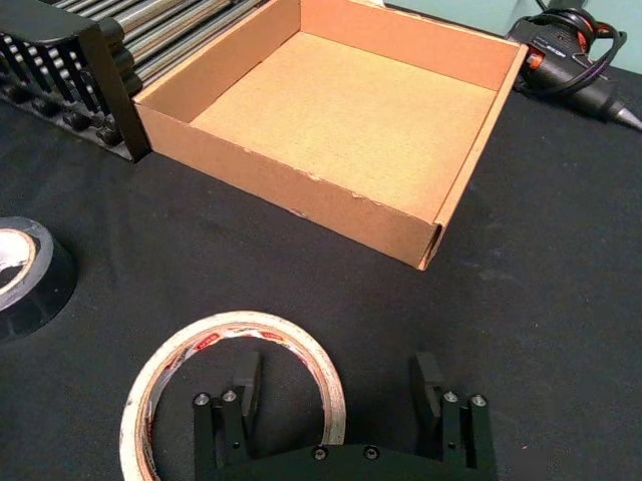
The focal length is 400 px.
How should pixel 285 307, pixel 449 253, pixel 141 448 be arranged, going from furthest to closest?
pixel 449 253, pixel 285 307, pixel 141 448

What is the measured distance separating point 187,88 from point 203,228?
107mm

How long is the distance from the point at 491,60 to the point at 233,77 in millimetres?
201

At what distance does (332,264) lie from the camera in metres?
0.22

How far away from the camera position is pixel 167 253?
22.0 cm

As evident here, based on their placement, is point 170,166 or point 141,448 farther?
point 170,166

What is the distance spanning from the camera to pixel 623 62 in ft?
1.14

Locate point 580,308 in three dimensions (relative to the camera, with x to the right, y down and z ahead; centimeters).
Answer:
(13.5, 3.2, 20.5)

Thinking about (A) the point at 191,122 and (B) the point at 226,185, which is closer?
(B) the point at 226,185

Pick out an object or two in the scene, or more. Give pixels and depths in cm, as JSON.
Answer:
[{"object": "brown box", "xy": [290, 185], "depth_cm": 21.9}]

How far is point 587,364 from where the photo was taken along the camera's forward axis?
188 mm

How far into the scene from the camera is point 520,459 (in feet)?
0.54

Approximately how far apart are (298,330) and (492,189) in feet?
0.52

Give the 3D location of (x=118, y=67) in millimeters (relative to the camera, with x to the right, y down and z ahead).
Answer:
(-116, -102, 222)

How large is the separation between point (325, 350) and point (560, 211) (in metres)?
0.17

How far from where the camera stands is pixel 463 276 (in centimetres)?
21.5

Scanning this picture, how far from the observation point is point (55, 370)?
18.1cm

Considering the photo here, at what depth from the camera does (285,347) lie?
0.625 feet
